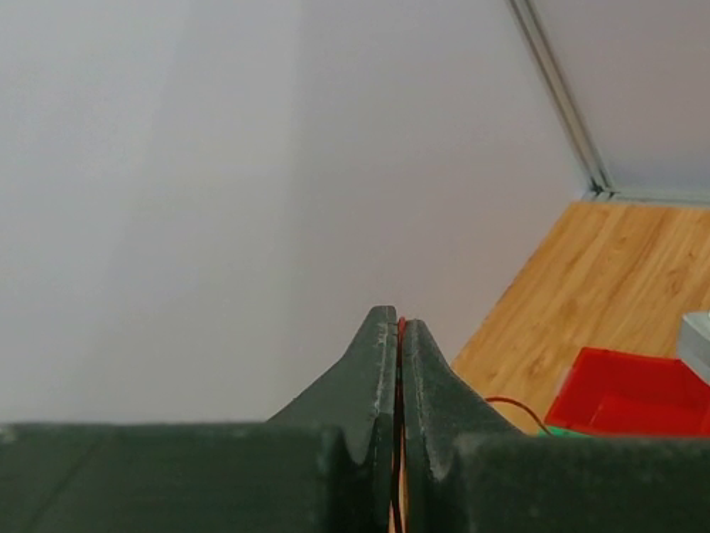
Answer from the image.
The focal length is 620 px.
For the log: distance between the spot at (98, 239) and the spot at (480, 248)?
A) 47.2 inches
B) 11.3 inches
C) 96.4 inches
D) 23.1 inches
D
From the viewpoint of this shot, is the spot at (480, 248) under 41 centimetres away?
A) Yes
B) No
B
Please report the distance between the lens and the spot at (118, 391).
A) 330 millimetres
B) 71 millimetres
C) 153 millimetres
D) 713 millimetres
D
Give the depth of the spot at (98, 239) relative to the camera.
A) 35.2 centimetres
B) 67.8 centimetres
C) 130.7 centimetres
B
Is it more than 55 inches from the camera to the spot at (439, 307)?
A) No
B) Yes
A
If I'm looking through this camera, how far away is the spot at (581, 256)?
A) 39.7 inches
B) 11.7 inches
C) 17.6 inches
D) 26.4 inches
A
